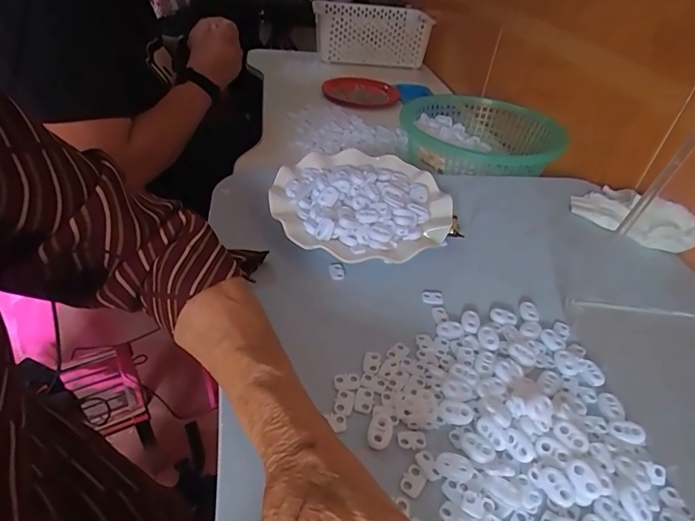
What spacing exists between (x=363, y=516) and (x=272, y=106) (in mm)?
871

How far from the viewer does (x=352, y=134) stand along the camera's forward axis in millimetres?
770

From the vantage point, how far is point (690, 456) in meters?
0.282

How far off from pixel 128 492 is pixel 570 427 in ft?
1.087

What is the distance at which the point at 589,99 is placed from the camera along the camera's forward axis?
76.6 cm

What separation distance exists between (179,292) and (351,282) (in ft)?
0.500

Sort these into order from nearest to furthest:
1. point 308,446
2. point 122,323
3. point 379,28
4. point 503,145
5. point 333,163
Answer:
point 308,446
point 333,163
point 503,145
point 379,28
point 122,323

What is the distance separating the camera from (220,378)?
0.878 feet

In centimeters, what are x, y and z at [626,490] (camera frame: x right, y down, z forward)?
(16.8, 13.8, 26.2)

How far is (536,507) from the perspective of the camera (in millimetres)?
256

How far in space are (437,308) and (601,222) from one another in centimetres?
25.3

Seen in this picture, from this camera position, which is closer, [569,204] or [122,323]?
[569,204]

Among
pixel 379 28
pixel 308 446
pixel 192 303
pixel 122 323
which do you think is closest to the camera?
pixel 308 446

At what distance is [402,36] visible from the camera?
3.695 feet

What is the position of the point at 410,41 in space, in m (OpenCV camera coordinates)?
(0.166, -0.580, 1.152)

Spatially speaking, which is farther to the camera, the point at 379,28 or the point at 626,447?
the point at 379,28

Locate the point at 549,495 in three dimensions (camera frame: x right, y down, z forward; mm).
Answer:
(120, 140, 259)

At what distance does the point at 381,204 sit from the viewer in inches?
17.03

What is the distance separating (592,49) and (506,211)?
254mm

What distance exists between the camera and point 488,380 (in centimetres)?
31.2

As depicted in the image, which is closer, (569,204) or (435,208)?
(435,208)

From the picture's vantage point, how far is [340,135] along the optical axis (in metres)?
0.771

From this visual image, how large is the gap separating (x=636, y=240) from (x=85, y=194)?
52.9 cm
